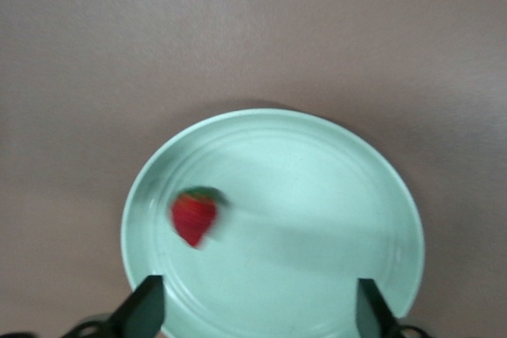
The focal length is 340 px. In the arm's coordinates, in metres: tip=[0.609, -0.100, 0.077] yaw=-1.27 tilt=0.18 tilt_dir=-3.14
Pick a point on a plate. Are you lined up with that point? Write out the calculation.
Plate: at (332, 219)
Going straight down, the gripper lands at: (273, 230)
Error right in the picture ≈ 0.040 m
Error up in the picture ≈ 0.008 m
Picture right, in the arm's axes = (cos(yaw), sin(yaw)) = (cos(-1.27), sin(-1.27)) = (0.296, -0.955)
Picture up, in the arm's axes = (-sin(yaw), cos(yaw)) = (0.955, 0.296)
Move = error right × picture right + error up × picture up = 0.040 × (0.296, -0.955) + 0.008 × (0.955, 0.296) = (0.019, -0.036) m
New position = tip + move = (0.609, -0.100) + (0.019, -0.036) = (0.628, -0.136) m
Length of the move = √(0.019² + (-0.036)²) = 0.041 m
Lined up (within 0.02 m)? 0.041 ≥ 0.02, so no
